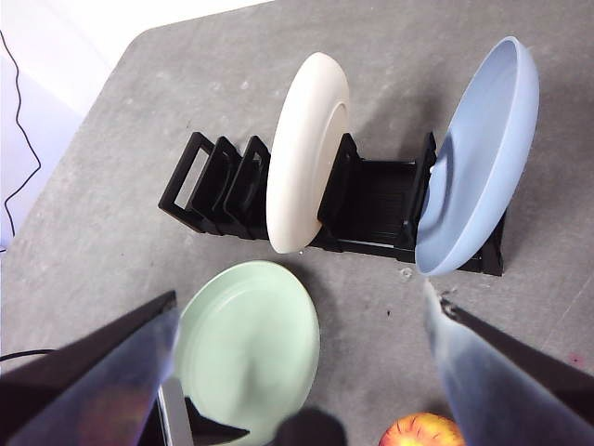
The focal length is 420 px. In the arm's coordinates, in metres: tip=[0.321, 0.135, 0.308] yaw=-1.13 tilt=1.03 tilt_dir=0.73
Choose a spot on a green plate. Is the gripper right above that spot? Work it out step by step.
Green plate: at (248, 347)
Going straight down, the gripper lands at: (433, 420)
Offset right in the picture: about -0.198 m
Offset up in the picture: about 0.093 m
Picture right, in the arm's axes = (cos(yaw), sin(yaw)) = (cos(-1.13), sin(-1.13)) = (0.427, -0.904)
Picture up, in the arm's axes = (-sin(yaw), cos(yaw)) = (0.904, 0.427)
Move = offset right * picture right + offset up * picture up = -0.198 * (0.427, -0.904) + 0.093 * (0.904, 0.427) = (0.000, 0.219) m
Target = tip + move = (0.321, 0.135) + (0.000, 0.219) = (0.321, 0.354) m
Distance to move = sqrt(0.000^2 + 0.219^2) = 0.219 m
Lined up (within 0.02 m)? 0.219 >= 0.02, so no
